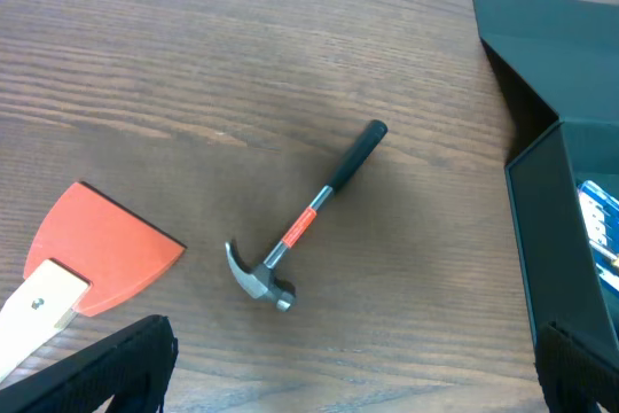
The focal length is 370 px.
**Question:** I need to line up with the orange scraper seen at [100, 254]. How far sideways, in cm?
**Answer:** left by 17.9 cm

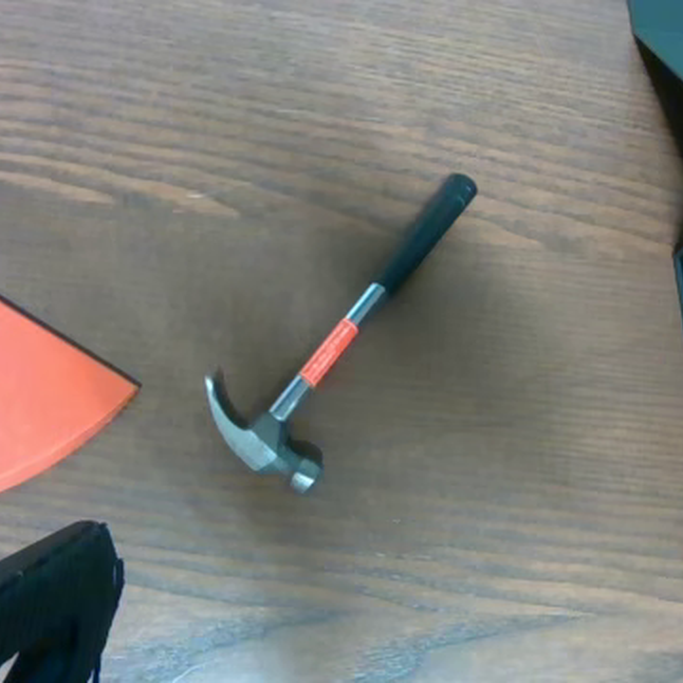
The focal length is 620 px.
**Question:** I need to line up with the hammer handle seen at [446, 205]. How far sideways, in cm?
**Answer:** right by 1.4 cm

